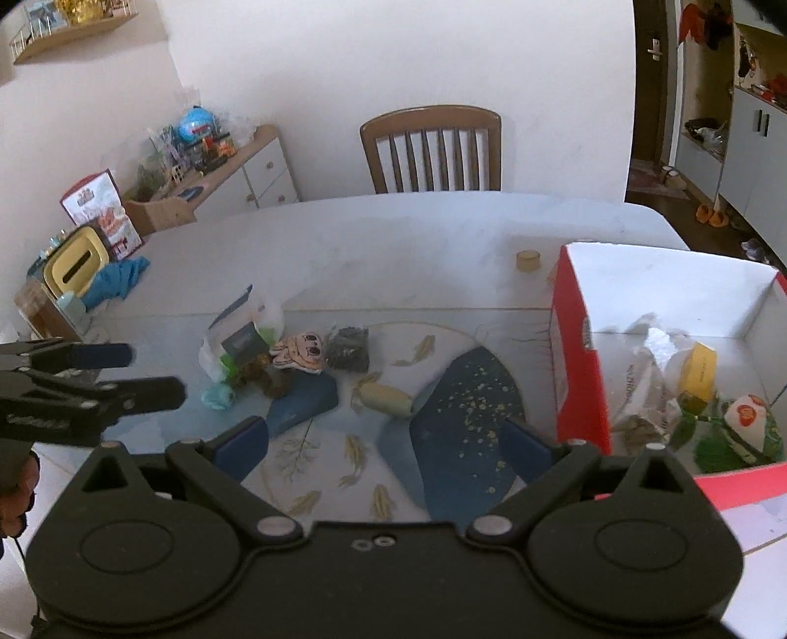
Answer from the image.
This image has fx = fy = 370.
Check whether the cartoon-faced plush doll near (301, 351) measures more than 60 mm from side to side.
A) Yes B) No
B)

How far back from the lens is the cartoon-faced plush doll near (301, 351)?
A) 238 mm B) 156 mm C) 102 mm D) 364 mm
D)

